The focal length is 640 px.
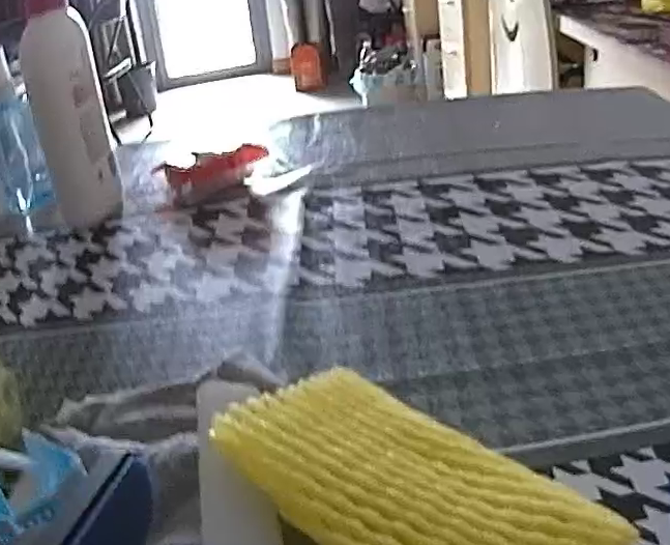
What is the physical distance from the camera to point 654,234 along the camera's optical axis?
312 mm

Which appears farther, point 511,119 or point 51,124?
point 511,119

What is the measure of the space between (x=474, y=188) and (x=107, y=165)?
0.24 m

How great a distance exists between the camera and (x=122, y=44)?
124.44 inches

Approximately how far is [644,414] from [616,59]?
0.71m

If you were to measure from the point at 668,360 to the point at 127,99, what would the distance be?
135.81 inches

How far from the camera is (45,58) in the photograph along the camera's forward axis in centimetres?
35.7

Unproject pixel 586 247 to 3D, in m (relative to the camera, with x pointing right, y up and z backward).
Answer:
(0.130, 0.013, -0.312)

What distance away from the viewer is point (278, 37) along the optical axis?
3.74 m

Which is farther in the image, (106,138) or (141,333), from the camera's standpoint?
(106,138)

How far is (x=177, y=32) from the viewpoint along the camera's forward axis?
3728mm

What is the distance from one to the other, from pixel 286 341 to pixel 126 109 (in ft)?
11.09

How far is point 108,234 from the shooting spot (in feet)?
1.33

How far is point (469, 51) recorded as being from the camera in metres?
1.78

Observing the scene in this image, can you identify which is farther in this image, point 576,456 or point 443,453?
point 576,456

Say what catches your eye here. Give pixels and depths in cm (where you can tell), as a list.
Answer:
- face mask [19, 481]
- blue-liquid bottle [15, 152]: 43.9 cm
- yellow foam net [432, 515]

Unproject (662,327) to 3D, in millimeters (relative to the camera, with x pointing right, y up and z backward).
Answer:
(141, -24, -248)

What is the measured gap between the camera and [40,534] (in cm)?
8.3
